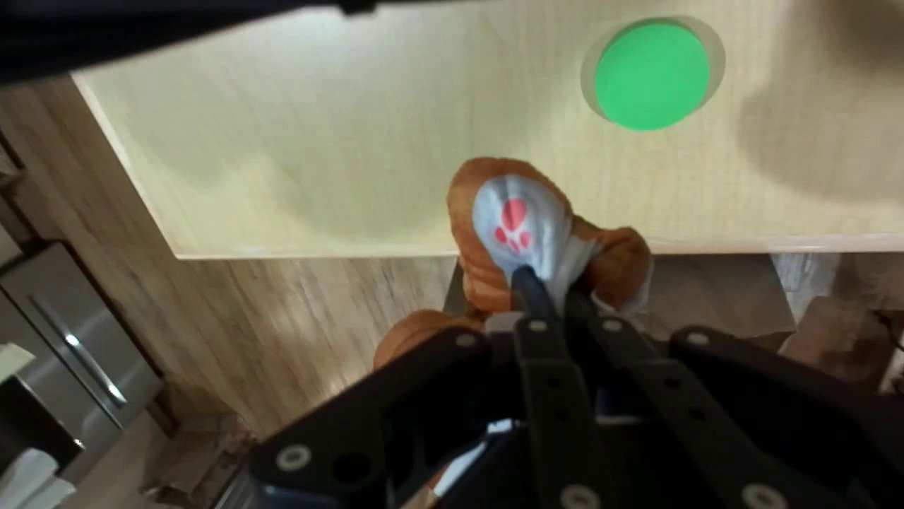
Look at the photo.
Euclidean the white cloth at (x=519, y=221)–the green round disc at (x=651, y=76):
236 mm
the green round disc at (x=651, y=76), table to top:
18 mm
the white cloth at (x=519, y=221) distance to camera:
157 mm
